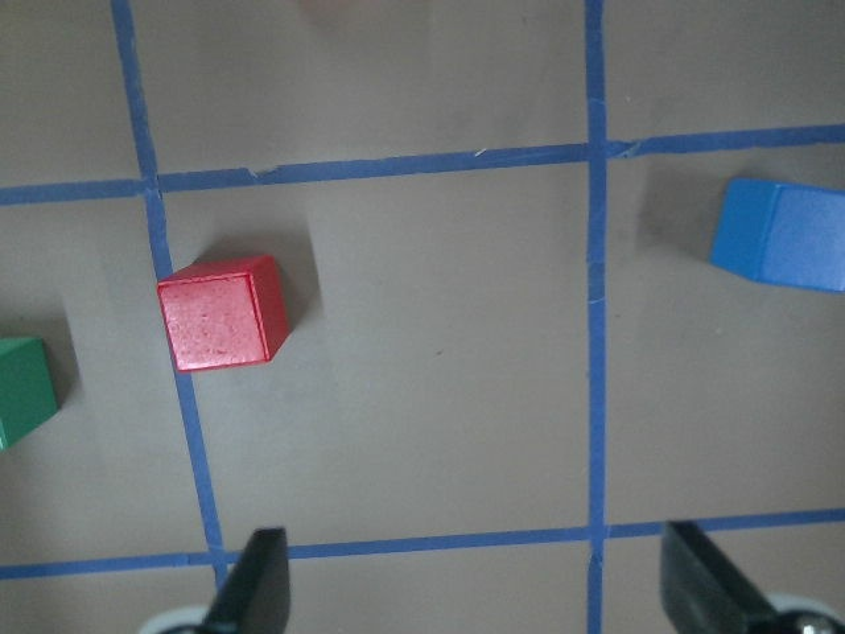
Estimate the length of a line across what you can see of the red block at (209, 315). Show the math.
True size: about 6.2 cm
Edge pixels: (165, 321), (283, 306)
Size in pixels = sqrt((283 - 165)^2 + (321 - 306)^2) = 119 px
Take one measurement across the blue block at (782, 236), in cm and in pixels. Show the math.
True size: about 4.8 cm
Edge pixels: (776, 283), (789, 183)
Size in pixels = sqrt((789 - 776)^2 + (283 - 183)^2) = 101 px
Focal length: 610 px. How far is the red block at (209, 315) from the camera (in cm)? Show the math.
Distance = focal length * true size / size in pixels = 610 * 6.2 / 119 = 31.8 cm
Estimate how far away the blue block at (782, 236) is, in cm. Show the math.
Distance = focal length * true size / size in pixels = 610 * 4.8 / 101 = 29.0 cm
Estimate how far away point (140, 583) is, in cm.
40.1
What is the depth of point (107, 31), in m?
0.31
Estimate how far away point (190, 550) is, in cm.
39.5
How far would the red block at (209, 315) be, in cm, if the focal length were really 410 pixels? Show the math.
Distance = focal length * true size / size in pixels = 410 * 6.2 / 119 = 21.4 cm
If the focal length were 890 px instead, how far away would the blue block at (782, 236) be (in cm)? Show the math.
Distance = focal length * true size / size in pixels = 890 * 4.8 / 101 = 42.3 cm
